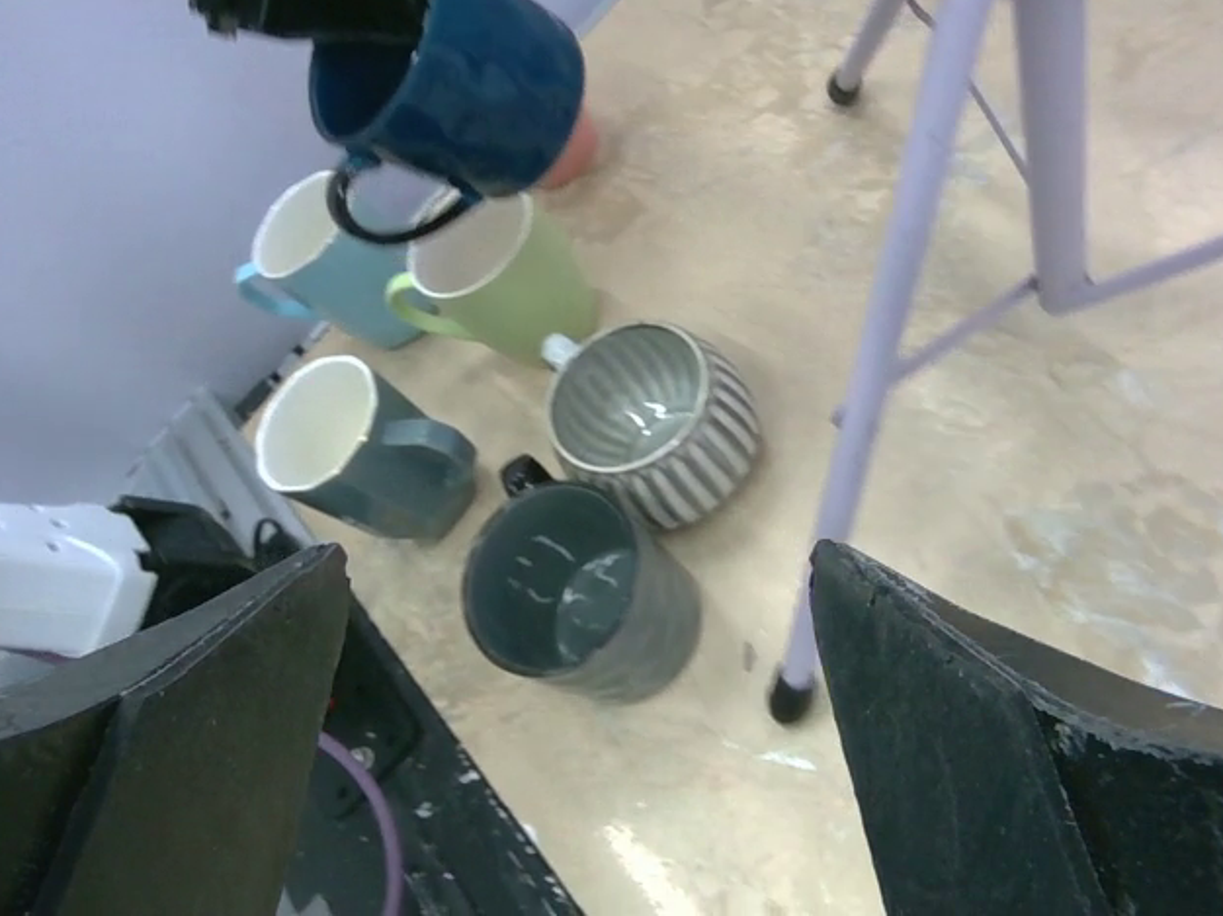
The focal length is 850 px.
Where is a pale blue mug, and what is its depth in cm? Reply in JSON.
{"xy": [313, 276], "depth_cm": 53.0}
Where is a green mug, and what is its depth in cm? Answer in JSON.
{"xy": [499, 276], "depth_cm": 45.2}
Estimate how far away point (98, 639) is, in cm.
38.9
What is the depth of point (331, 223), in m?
0.532
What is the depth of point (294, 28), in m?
0.333
